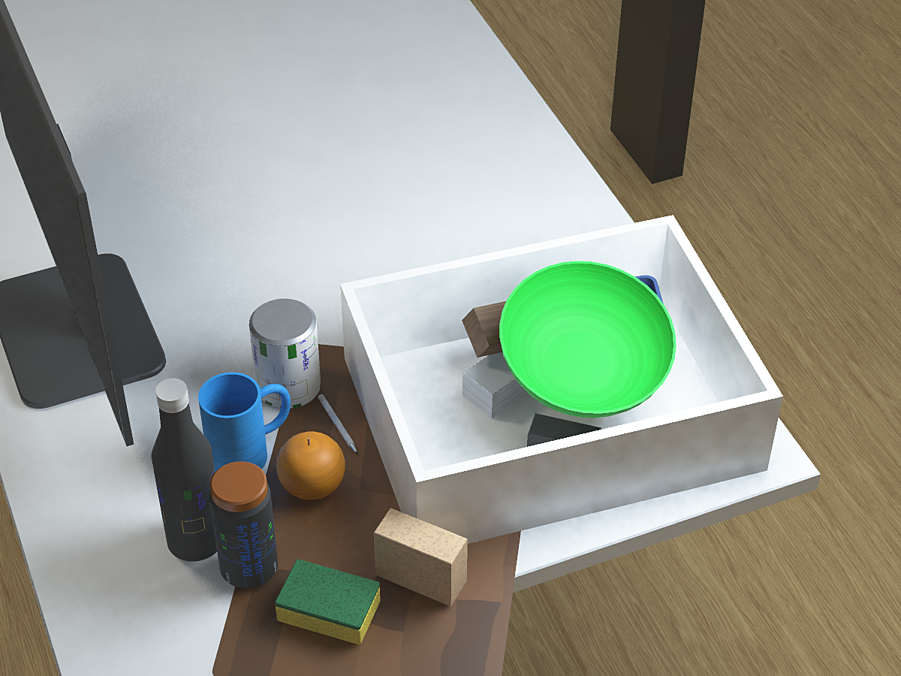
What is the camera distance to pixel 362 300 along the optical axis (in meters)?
1.925

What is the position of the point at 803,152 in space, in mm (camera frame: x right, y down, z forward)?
(703, -370, 3413)

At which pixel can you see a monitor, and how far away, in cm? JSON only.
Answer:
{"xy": [40, 295], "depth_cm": 205.7}

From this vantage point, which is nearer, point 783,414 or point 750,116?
point 783,414

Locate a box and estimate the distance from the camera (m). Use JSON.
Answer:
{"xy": [420, 556], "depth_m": 1.718}

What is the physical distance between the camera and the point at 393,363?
199.0 centimetres

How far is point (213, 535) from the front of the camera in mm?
1780

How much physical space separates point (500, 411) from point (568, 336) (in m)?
0.119

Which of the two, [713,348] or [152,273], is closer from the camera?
[713,348]

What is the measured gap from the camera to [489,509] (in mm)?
1780

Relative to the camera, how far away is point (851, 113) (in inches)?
137.83

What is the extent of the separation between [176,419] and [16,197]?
66.5cm

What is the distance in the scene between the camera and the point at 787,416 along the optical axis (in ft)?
9.564

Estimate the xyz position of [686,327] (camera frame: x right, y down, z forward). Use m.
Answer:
(0.275, -0.012, 1.999)

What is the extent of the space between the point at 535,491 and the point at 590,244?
33.6cm

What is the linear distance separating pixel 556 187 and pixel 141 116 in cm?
57.3

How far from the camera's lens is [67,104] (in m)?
2.334

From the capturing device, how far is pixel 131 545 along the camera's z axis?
5.925 feet

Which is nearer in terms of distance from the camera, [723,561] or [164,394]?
[164,394]
